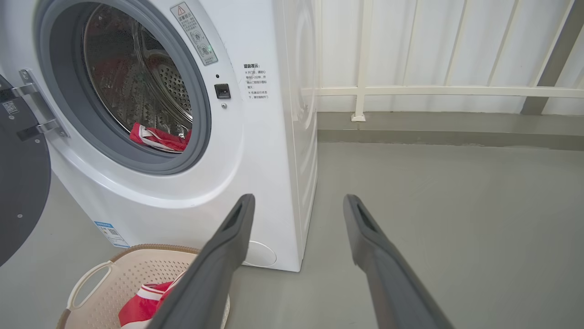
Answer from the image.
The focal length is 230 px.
Input: How much distance separates the camera from the spot at 381,81? Round it. Answer in a sentence.
Output: It's roughly 1.07 m from the lens.
Input: The spot at 432,115 and the spot at 79,21: which of them is farther from the lens? Tell me briefly.
Output: Looks like the spot at 432,115.
Input: So how far away from us is the spot at 156,179 in this picture? Round it. Answer in a sentence.
Output: It's about 0.47 m away.
Input: How far off is the spot at 265,26 from whoever took this picture? Round it. Answer in a sentence.
Output: It's about 0.26 m away.
Input: camera to the spot at 372,47 distance pls
Round it. Tell me briefly.
Output: About 1.00 m.
Input: need distance the spot at 367,30 to the spot at 372,47
Round it. Tell me briefly.
Output: Best guess: 0.09 m.
Input: For this image, determine the depth of the spot at 367,30. Round it. Tell me briefly.
Output: Roughly 0.93 m from the viewpoint.
